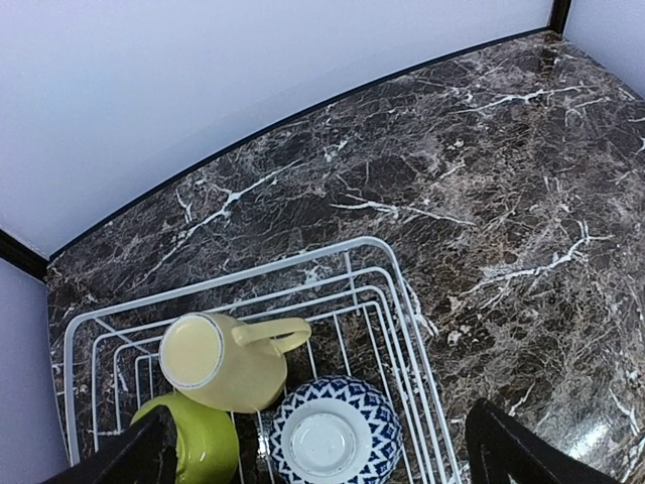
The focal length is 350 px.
distance left right from fingers to the mug at pixel 225,362? Use a full sentence.

For the fingers to line up with the mug at pixel 225,362, the hand should shift 6.3 cm to the left.

Could you tell me how far to the left or right the blue-white bowl at pixel 337,428 is from the fingers? Use a full sentence.

The arm's lateral step to align the jaws with the blue-white bowl at pixel 337,428 is 1.4 cm to the right.

How far past the fingertips, in the pointing direction, is the blue-white bowl at pixel 337,428? Use a full sentence.

In the gripper's forward direction, the gap from the tips to the blue-white bowl at pixel 337,428 measures 9.0 cm.

